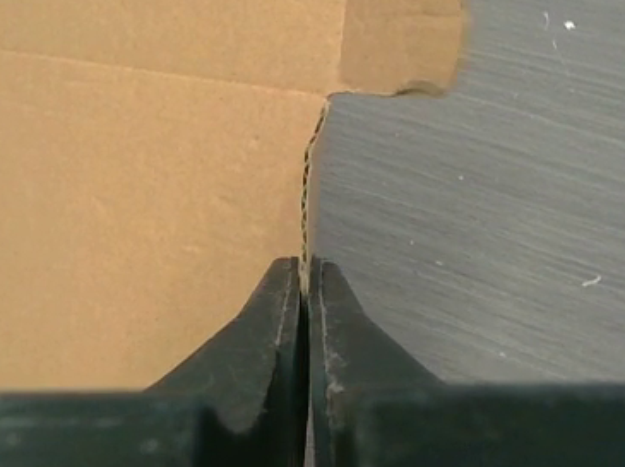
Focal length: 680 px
distance camera to the box @ <36, 189>: 229 mm.
the box @ <36, 189> L-R distance from jaws: Left by 92 mm.
